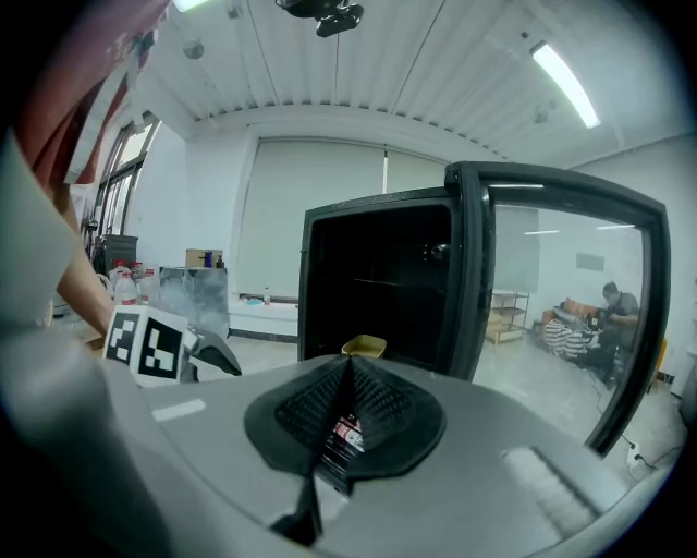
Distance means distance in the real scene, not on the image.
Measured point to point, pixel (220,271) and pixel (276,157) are 1.61 m apart.
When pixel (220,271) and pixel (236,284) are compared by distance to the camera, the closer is pixel (220,271).
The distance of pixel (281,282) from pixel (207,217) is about 1.27 m.
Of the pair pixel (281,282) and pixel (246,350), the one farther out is pixel (281,282).
